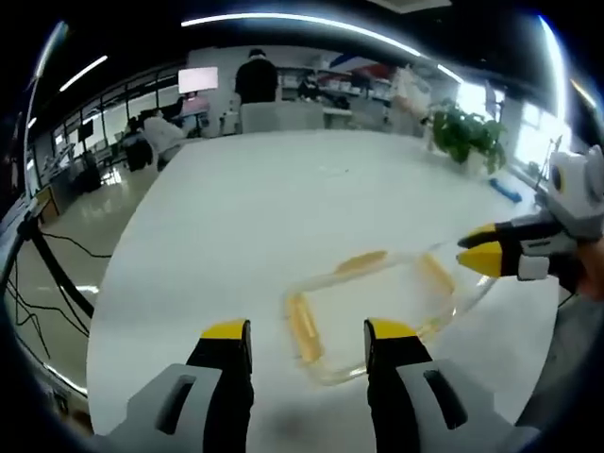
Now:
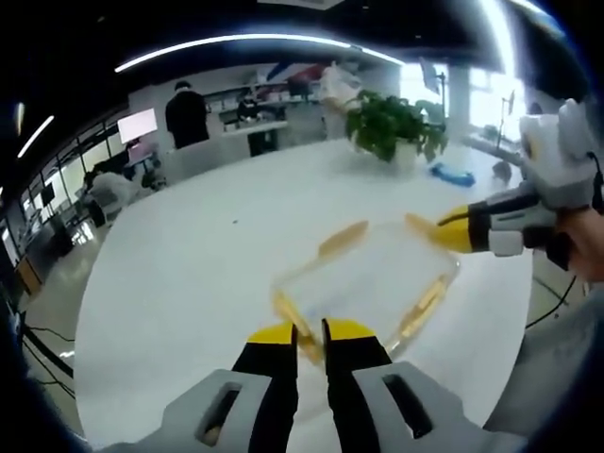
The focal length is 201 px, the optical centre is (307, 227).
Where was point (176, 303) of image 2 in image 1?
[299, 222]
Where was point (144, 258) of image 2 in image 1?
[235, 182]
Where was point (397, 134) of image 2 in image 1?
[471, 142]
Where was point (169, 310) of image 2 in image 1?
[291, 227]
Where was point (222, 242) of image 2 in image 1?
[336, 183]
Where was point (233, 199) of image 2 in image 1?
[329, 156]
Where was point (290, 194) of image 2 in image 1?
[385, 165]
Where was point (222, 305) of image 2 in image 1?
[360, 229]
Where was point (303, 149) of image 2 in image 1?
[376, 136]
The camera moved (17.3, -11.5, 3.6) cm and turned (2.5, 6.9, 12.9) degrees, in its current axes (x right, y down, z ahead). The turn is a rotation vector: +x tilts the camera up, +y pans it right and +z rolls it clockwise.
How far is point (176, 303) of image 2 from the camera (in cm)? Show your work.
Match in image 1: (299, 222)
Lens distortion: too large to triangulate
Estimated depth ~ 26.6 cm
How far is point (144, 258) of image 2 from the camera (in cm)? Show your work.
Match in image 1: (235, 182)
Lens distortion: too large to triangulate
Estimated depth ~ 36.9 cm
